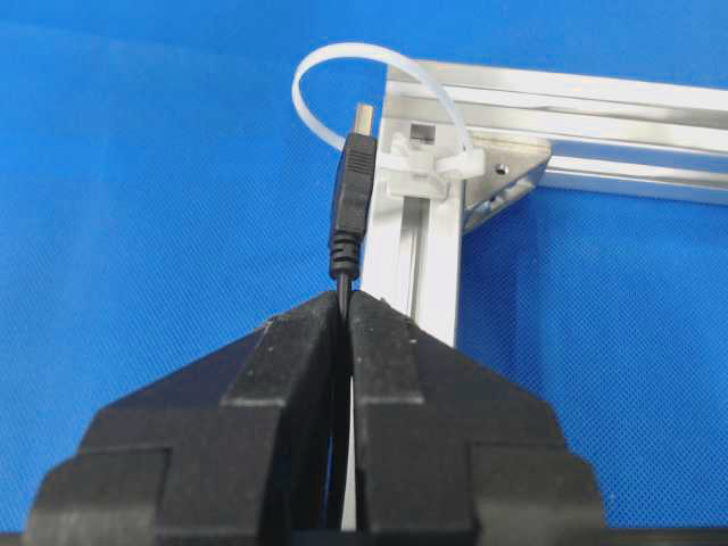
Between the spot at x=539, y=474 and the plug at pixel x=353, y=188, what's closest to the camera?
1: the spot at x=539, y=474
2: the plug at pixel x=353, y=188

1

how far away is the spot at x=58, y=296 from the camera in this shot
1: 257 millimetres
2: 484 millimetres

1

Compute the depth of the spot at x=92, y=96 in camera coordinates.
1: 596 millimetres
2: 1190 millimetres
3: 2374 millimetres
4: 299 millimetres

4

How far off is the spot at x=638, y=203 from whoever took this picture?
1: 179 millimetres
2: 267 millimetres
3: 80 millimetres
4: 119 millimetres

2

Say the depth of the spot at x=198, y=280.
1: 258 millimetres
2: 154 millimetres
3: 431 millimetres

1

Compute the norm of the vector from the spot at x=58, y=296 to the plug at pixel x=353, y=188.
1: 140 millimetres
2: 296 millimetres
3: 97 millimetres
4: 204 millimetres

1

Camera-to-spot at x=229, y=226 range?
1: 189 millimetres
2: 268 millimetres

2

